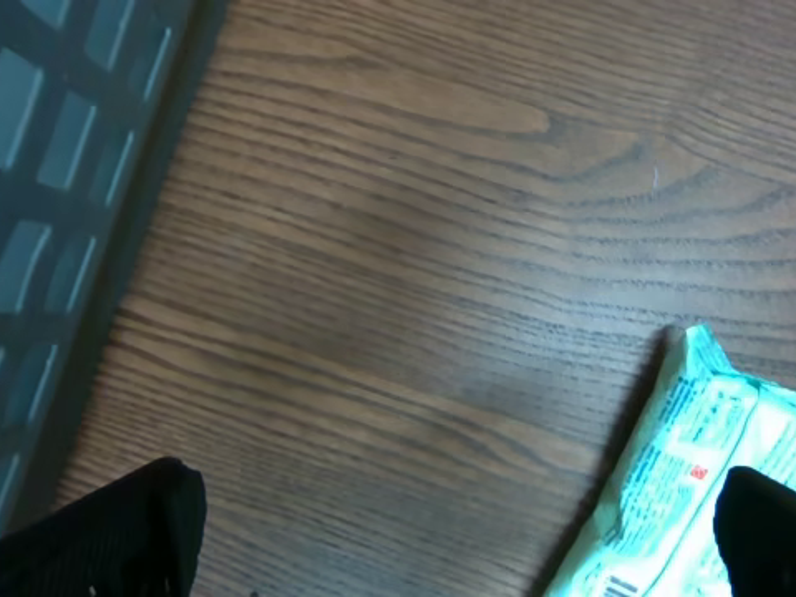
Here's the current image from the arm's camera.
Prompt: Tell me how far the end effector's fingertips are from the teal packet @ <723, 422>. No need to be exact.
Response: That's about 5 in.

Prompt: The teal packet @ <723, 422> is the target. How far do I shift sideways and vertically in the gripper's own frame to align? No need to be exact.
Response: It's 4 in right and 2 in down in the gripper's frame.

